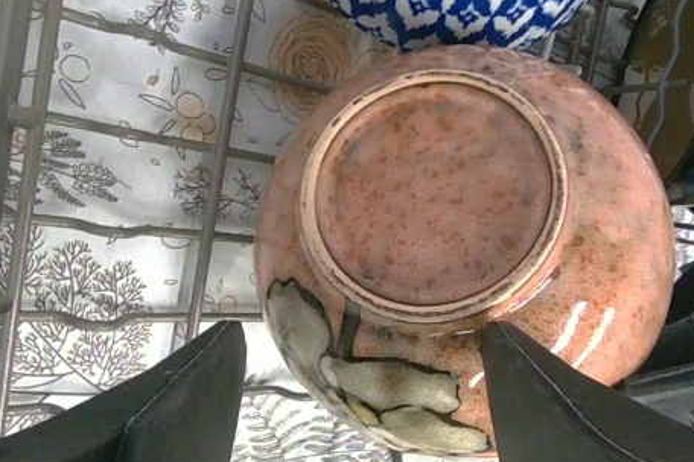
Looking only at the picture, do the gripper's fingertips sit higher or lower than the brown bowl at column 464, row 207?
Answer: lower
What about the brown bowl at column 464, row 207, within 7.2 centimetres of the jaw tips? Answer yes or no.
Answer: yes
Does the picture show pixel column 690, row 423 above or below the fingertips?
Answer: below
